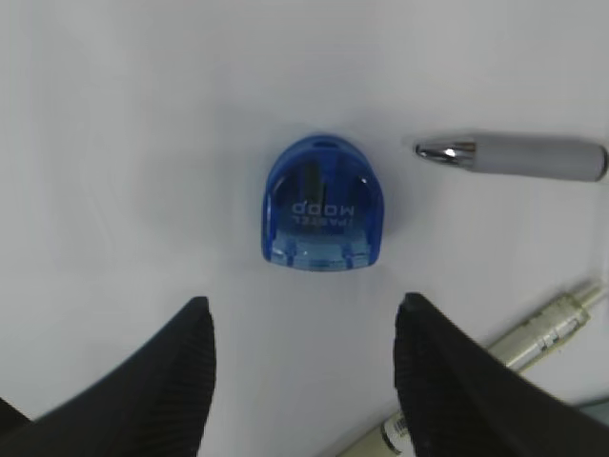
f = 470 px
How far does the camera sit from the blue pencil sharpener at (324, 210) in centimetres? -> 13.4
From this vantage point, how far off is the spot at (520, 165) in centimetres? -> 13.9
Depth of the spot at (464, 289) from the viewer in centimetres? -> 16.5
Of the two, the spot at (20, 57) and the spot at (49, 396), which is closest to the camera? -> spot at (20, 57)
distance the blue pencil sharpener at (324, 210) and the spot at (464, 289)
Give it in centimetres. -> 6.5
